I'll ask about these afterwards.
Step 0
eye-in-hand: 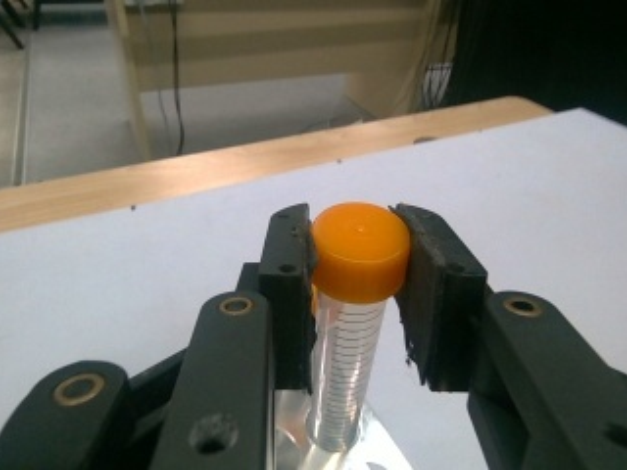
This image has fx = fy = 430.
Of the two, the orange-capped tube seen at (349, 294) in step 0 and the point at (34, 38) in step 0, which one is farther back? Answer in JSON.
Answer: {"value": "point at (34, 38) in step 0"}
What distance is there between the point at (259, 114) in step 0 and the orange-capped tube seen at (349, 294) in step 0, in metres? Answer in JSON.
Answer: {"value_m": 2.073}
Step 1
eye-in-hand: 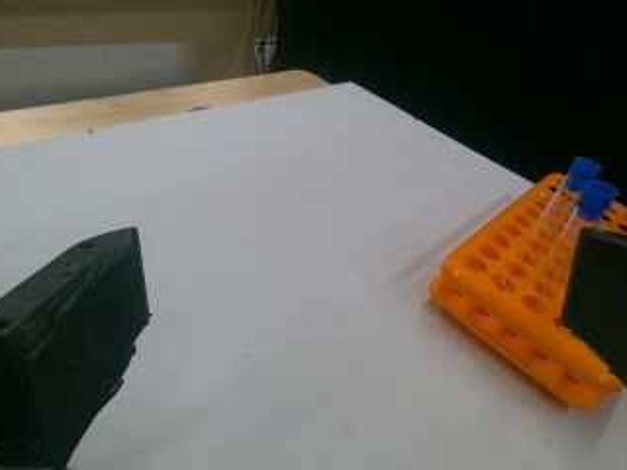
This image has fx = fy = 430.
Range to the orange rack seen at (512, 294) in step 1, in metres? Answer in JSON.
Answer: {"value_m": 0.279}
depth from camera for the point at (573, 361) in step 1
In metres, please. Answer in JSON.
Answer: {"value_m": 0.251}
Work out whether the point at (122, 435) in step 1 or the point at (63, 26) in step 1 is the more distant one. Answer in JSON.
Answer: {"value": "point at (63, 26) in step 1"}
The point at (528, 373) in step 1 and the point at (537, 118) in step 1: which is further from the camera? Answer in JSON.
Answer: {"value": "point at (537, 118) in step 1"}
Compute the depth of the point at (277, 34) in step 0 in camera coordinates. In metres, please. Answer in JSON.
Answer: {"value_m": 1.501}
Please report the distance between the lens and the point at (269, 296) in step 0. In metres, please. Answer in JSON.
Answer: {"value_m": 0.076}
